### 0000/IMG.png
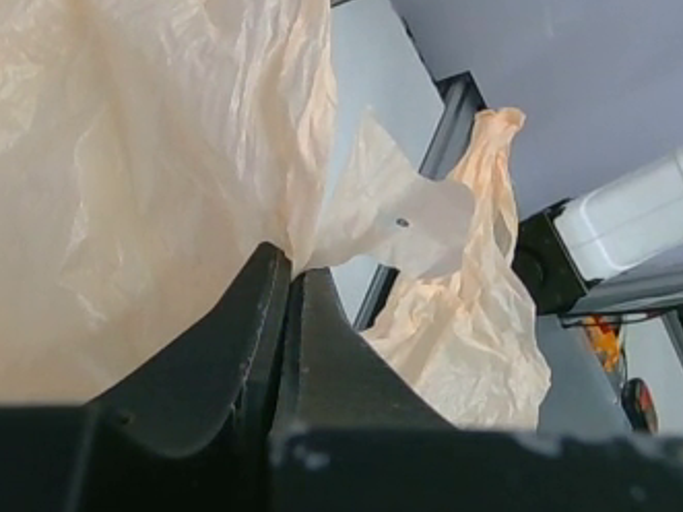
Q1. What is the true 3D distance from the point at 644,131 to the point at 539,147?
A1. 10.7cm

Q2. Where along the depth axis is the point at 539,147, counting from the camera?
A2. 86.9cm

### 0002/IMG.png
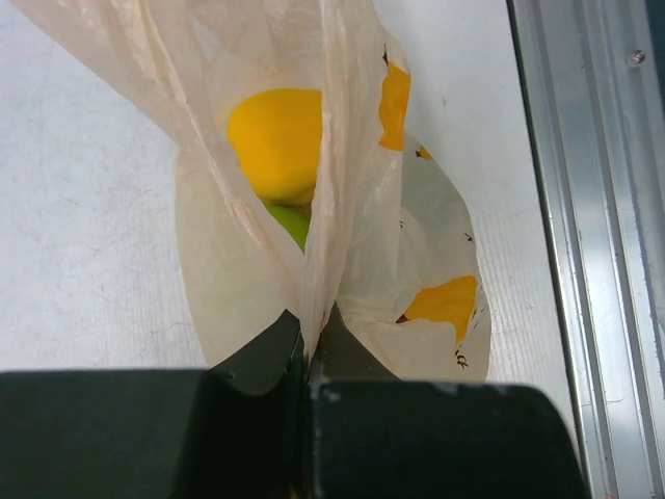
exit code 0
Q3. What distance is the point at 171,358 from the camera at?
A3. 33.5cm

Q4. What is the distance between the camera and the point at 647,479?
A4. 28.8cm

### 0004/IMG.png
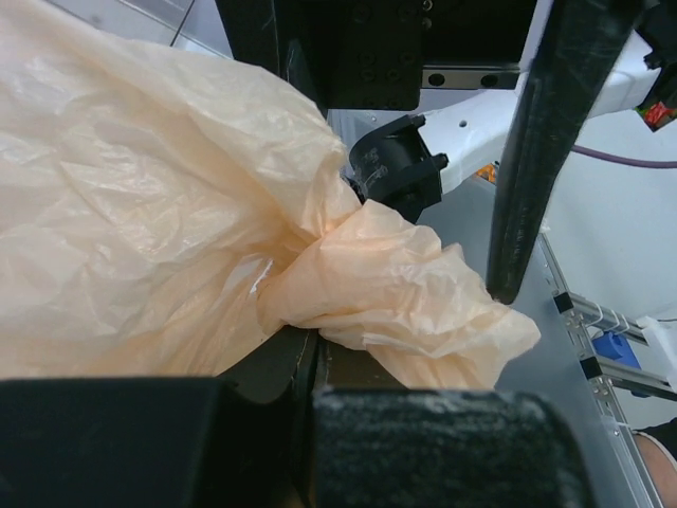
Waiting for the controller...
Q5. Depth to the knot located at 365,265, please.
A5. 10.0cm

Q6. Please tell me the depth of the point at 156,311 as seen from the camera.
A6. 11.7cm

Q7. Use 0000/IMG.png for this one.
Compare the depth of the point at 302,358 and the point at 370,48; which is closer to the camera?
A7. the point at 302,358

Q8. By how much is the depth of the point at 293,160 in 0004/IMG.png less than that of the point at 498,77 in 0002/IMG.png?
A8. 19.9cm

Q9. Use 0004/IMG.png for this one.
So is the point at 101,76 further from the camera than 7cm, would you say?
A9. yes

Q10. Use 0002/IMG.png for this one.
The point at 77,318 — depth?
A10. 34.7cm

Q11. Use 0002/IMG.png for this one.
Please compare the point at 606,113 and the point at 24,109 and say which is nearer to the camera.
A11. the point at 606,113

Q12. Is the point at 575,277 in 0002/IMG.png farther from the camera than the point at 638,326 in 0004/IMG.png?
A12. no

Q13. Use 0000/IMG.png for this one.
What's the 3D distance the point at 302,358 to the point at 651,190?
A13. 47.3cm

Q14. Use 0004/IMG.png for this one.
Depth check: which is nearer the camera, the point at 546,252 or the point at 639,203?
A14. the point at 546,252

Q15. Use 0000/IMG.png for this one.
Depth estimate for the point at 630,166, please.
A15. 85.4cm

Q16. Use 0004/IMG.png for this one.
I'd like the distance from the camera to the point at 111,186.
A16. 11.3cm

